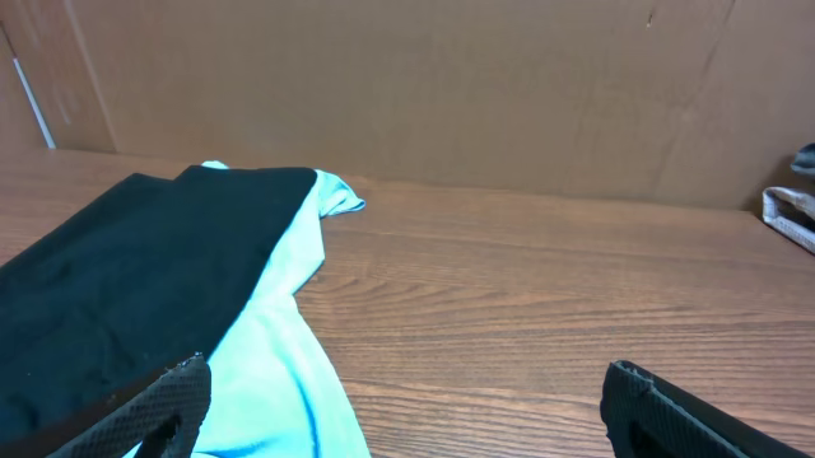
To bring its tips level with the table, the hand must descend 17.1 centimeters.
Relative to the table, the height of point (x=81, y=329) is 2.5 centimeters.
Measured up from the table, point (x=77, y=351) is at 2.6 centimeters.
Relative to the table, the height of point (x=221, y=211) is 2.7 centimeters.
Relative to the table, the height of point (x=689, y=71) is 19.1 centimeters.
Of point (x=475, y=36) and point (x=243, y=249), point (x=243, y=249) is lower.
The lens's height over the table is 24.8 centimeters.
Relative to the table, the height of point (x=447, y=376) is 0.0 centimeters.
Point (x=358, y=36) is 19.2 centimeters above the table.
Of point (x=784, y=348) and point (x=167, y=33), point (x=167, y=33) is higher.
